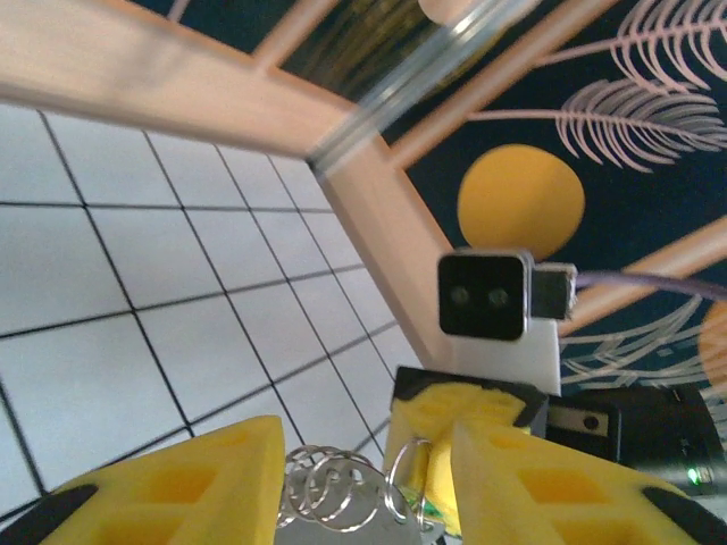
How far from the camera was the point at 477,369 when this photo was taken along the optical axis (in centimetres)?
22.2

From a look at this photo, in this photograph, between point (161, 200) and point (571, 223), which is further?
point (571, 223)

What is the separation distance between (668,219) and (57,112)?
2.297 ft

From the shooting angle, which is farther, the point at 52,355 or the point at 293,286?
the point at 293,286

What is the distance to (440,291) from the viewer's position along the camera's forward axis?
0.732 ft

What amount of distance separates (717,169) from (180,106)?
0.650 meters

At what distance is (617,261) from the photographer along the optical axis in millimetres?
614

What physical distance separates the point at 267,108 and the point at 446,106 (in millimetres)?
279

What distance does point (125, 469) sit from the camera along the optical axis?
6.9cm

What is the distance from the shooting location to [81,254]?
344 millimetres

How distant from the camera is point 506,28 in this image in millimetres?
644

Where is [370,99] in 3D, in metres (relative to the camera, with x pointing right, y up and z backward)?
(0.015, 0.281, -0.717)

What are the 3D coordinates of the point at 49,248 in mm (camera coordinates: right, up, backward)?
(-229, 20, -327)

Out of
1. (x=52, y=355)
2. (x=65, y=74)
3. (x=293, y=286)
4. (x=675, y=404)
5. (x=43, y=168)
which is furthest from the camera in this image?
(x=293, y=286)

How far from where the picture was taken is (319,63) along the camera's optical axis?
0.577 meters

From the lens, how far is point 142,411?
12.47 inches

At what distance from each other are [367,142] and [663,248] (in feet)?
1.536

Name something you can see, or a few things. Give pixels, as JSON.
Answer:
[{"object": "keyring", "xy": [409, 486]}, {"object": "silver keys", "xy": [329, 491]}]
